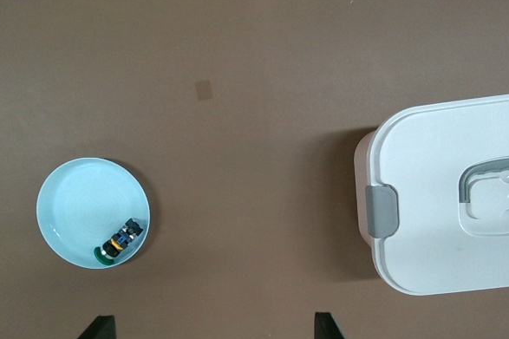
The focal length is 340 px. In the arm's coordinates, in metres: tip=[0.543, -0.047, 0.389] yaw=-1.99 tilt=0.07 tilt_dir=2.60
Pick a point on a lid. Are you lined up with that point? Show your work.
Lid: at (439, 193)
Going straight down, the gripper lands at: (234, 192)
Offset right in the image ≈ 0.251 m
Offset up in the image ≈ 0.018 m
Image right, in the arm's axes = (cos(yaw), sin(yaw)) = (cos(-1.99), sin(-1.99)) = (-0.407, -0.913)
Image up, in the arm's axes = (-sin(yaw), cos(yaw)) = (0.913, -0.407)
Move = offset right × image right + offset up × image up = 0.251 × (-0.407, -0.913) + 0.018 × (0.913, -0.407) = (-0.086, -0.236) m
Target = tip + move = (0.543, -0.047) + (-0.086, -0.236) = (0.457, -0.283) m
Distance to move = √((-0.086)² + (-0.236)²) = 0.251 m
Lined up (within 0.02 m)? 0.251 ≥ 0.02, so no
